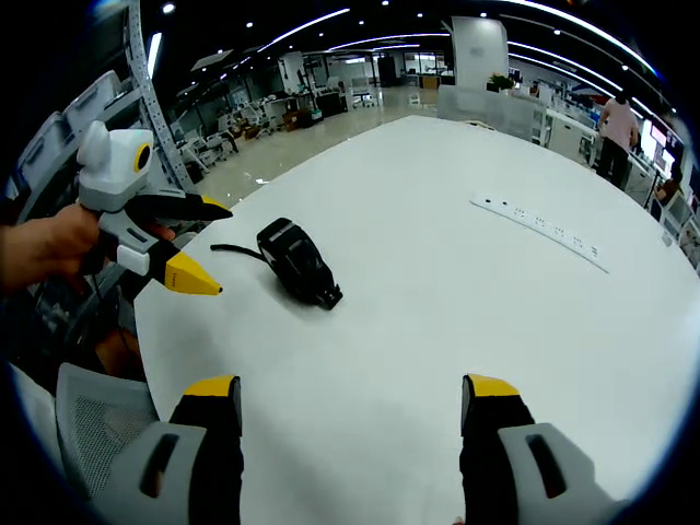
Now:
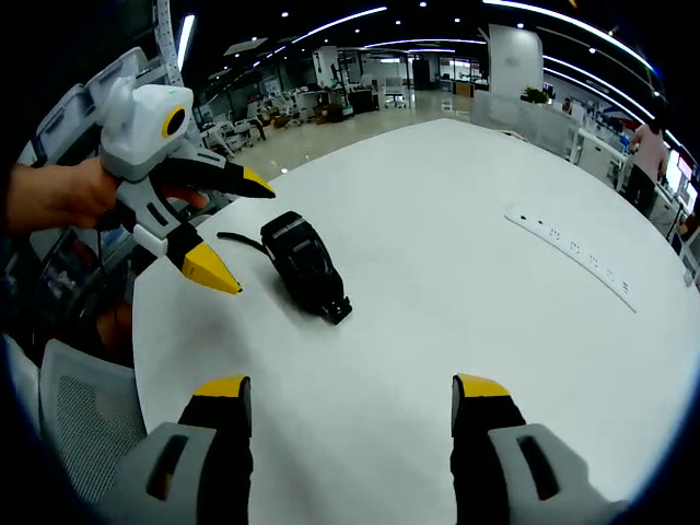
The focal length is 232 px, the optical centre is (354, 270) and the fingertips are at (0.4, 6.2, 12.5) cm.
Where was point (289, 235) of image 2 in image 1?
[283, 238]
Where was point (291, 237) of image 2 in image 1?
[285, 239]
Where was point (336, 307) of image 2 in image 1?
[329, 295]
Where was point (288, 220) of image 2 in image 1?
[280, 225]
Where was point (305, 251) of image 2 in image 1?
[299, 248]
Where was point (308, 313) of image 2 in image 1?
[306, 304]
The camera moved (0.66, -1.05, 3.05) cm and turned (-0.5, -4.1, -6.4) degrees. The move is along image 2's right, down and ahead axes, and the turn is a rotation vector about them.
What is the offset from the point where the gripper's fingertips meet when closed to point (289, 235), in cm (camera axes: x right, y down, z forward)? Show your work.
In image 1: (283, 238)
Lens distortion: small
Corrected for the turn = (283, 238) rotated by (0.5, 4.1, 6.4) degrees = (305, 230)
Disparity in x = 305 - 289 = 16 px
Pixels from centre = 305 - 354 = -49 px
Depth = (focal length * move right - pixels from centre * move ahead) / disparity = (232 * 0.66 - (-49) * 3.05) / 16 = (153.12 - (-149.45)) / 16 = 302.57 / 16 = 18.9 cm
Right of the camera ~ -5.5 cm
Down from the camera ~ -2.9 cm
From the fingertips = (right, down, depth) - fingertips = (-5.5, -2.9, 18.9) - (0.4, 6.2, 12.5) = (-5.9, -9.1, 6.4) cm
Would the fingertips close on that exact spot? no
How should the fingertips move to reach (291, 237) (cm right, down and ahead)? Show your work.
In image 1: (285, 239)
Lens distortion: small
Corrected for the turn = (285, 239) rotated by (0.5, 4.1, 6.4) degrees = (307, 231)
Disparity in x = 307 - 291 = 16 px
Pixels from centre = 307 - 354 = -47 px
Depth = (focal length * move right - pixels from centre * move ahead) / disparity = (232 * 0.66 - (-47) * 3.05) / 16 = (153.12 - (-143.35)) / 16 = 296.47 / 16 = 18.5 cm
Right of the camera ~ -5.2 cm
Down from the camera ~ -2.7 cm
From the fingertips = (right, down, depth) - fingertips = (-5.2, -2.7, 18.5) - (0.4, 6.2, 12.5) = (-5.6, -8.9, 6.0) cm
Would the fingertips close on that exact spot? no
